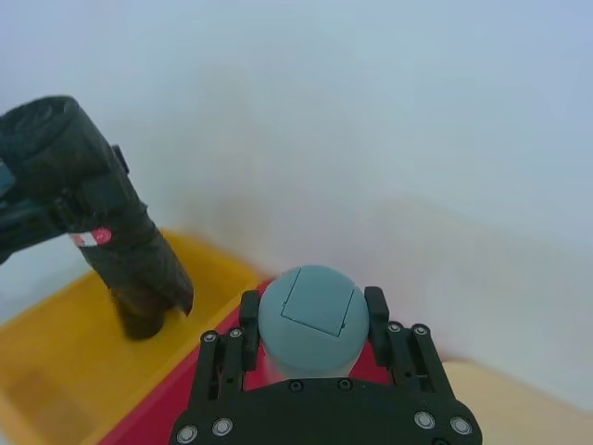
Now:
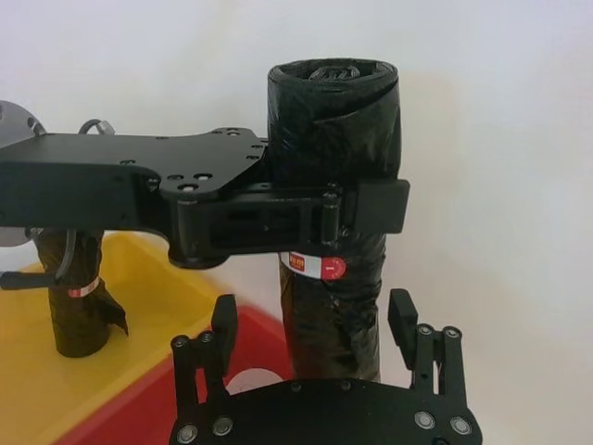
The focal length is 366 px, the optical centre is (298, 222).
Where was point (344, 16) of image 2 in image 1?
[307, 21]
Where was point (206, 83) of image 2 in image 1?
[203, 94]
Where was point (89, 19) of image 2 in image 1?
[93, 52]
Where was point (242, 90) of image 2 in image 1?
[234, 96]
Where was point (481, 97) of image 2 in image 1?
[431, 76]
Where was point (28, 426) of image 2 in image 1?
[115, 397]
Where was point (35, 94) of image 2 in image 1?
hidden
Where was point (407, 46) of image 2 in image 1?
[363, 41]
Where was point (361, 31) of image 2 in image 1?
[323, 32]
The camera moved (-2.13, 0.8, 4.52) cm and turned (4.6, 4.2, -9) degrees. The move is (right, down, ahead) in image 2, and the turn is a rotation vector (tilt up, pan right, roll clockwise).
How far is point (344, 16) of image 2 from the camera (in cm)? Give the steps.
Same point in image 1: (307, 21)
Lens distortion: small
Corrected for the turn = (307, 21) rotated by (-4.6, -4.2, 9) degrees = (308, 60)
Shift in y = 60 - 16 = 44 px
Pixels from centre = 60 - 222 = -162 px
Depth = (focal length * move down - pixels from centre * move ahead) / shift = (366 * 0.8 - (-162) * 4.52) / 44 = (292.8 - (-732.24)) / 44 = 1025.04 / 44 = 23.3 cm
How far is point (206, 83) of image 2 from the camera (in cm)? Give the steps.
Same point in image 1: (203, 94)
Lens distortion: small
Corrected for the turn = (203, 94) rotated by (-4.6, -4.2, 9) degrees = (196, 109)
Shift in y = 109 - 83 = 26 px
Pixels from centre = 109 - 222 = -113 px
Depth = (focal length * move down - pixels from centre * move ahead) / shift = (366 * 0.8 - (-113) * 4.52) / 26 = (292.8 - (-510.76)) / 26 = 803.56 / 26 = 30.9 cm
